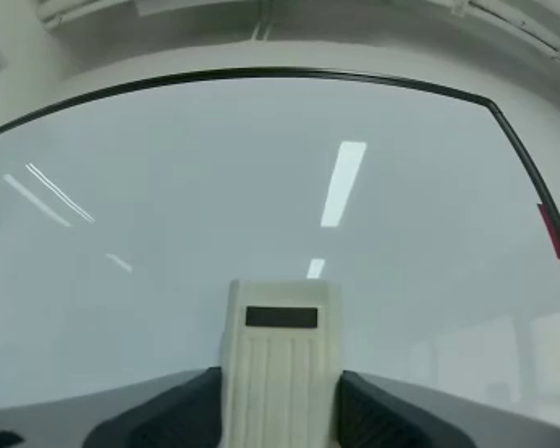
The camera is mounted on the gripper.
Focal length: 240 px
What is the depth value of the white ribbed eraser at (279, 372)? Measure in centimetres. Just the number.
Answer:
8.9
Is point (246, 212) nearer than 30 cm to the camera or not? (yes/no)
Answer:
yes
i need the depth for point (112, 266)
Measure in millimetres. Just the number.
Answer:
149
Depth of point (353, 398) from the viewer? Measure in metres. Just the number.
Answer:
0.075
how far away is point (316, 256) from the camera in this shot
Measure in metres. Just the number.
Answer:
0.151
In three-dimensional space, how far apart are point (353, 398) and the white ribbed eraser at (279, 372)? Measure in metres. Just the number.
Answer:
0.032
